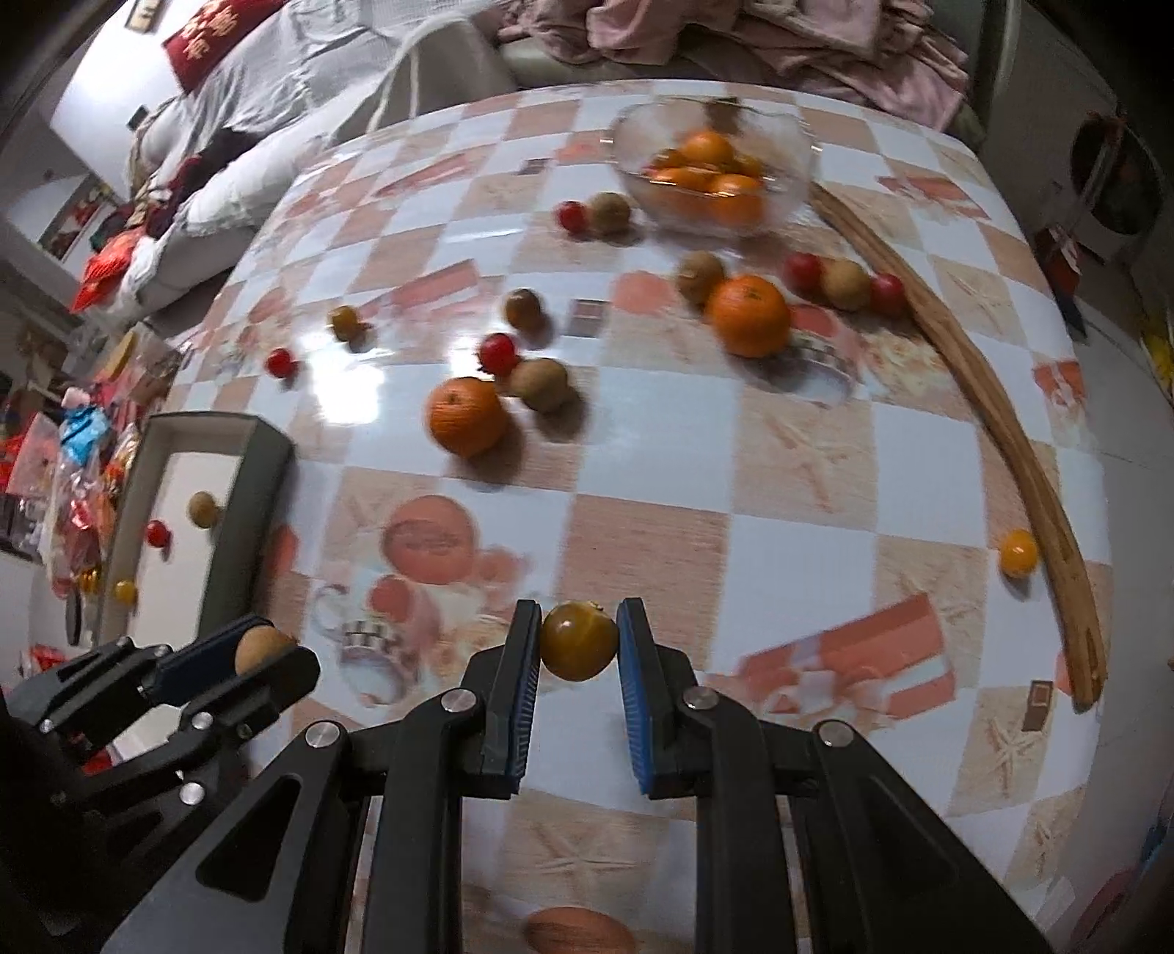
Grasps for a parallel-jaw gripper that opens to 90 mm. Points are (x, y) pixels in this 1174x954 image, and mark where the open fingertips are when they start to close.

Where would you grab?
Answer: [[261, 399], [302, 334]]

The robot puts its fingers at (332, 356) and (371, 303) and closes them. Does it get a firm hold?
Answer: Yes

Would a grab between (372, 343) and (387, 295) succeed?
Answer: No

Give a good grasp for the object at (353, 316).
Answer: [[329, 352], [373, 305]]

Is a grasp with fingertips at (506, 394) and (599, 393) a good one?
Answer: No

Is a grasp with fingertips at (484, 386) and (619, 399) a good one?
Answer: No

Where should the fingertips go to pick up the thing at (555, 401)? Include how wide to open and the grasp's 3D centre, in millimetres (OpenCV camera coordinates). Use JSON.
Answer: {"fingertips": [[538, 342], [552, 456]], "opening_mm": 63, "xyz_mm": [-14, -49, 203]}

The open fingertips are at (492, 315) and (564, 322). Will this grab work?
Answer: Yes

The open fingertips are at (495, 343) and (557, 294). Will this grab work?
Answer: No

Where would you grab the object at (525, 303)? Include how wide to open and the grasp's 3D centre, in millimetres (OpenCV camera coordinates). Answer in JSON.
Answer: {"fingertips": [[483, 307], [576, 331]], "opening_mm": 60, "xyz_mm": [-26, -95, 221]}

